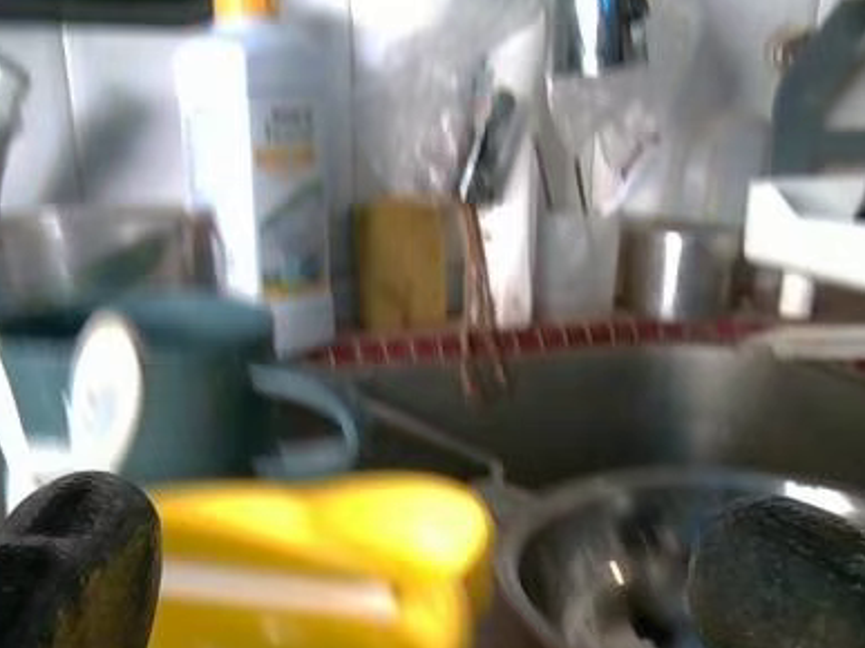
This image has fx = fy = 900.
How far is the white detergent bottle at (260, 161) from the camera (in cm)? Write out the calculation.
Actual span ≈ 9.0 cm
Opposite edges: (185, 164), (326, 159)
Apparent span = sqrt((326 - 185)^2 + (164 - 159)^2) = 141 px
Distance from the camera = focal length * actual span / apparent span = 900 * 9.0 / 141 = 57.4 cm
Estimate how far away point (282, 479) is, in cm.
24.0
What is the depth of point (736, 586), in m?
0.095
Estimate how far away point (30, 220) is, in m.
0.508
